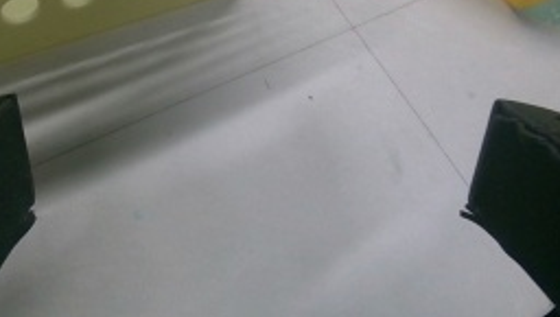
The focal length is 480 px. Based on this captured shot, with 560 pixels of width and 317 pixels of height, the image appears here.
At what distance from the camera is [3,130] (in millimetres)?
72

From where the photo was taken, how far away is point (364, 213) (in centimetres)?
14.5

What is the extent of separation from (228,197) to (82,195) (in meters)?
0.04

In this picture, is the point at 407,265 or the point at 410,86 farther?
the point at 410,86

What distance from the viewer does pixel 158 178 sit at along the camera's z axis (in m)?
0.13

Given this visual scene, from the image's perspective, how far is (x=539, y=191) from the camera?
3.20 inches

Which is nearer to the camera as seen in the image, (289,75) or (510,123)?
(510,123)

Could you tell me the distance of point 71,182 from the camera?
0.12 metres

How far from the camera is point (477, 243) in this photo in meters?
0.15

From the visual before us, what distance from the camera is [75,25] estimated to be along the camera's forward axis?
0.13 m

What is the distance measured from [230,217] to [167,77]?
47 millimetres

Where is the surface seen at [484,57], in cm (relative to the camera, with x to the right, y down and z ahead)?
(7.5, -3.8, 18.8)

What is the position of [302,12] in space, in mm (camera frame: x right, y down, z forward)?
(7, -51, 168)

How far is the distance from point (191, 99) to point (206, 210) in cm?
3.5

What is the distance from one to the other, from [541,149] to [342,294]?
7.0 centimetres

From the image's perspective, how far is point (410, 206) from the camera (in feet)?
0.50

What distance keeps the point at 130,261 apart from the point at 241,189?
3.7 centimetres

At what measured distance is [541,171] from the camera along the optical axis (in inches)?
3.16

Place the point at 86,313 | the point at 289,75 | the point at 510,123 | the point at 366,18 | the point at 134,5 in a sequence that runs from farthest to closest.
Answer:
1. the point at 366,18
2. the point at 289,75
3. the point at 134,5
4. the point at 86,313
5. the point at 510,123

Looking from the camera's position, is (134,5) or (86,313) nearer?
(86,313)

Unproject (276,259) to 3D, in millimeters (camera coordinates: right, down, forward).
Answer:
(-1, 27, 131)

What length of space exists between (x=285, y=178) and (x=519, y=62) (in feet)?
0.37

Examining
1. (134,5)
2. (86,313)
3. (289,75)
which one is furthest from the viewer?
(289,75)
